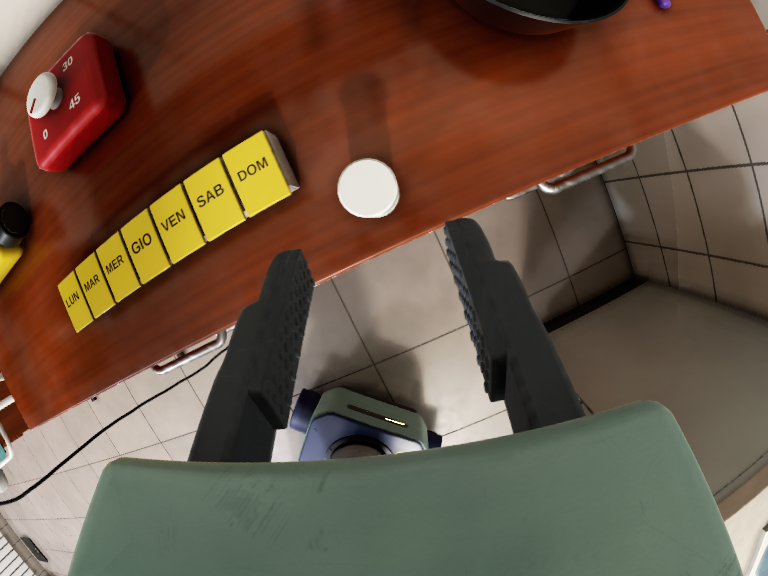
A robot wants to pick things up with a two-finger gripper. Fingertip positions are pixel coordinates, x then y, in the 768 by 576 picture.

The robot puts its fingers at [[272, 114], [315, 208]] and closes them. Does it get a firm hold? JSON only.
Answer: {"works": false, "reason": "off_balance"}

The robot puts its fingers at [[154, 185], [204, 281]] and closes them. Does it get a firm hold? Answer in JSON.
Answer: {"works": true}

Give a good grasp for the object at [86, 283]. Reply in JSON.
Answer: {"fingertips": [[143, 201], [179, 286]]}

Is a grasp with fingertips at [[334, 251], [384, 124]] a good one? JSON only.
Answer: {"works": true}

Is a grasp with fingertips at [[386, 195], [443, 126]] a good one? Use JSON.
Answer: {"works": false, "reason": "finger_hits_object"}

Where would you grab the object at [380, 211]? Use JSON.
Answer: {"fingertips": [[344, 228], [402, 156]]}

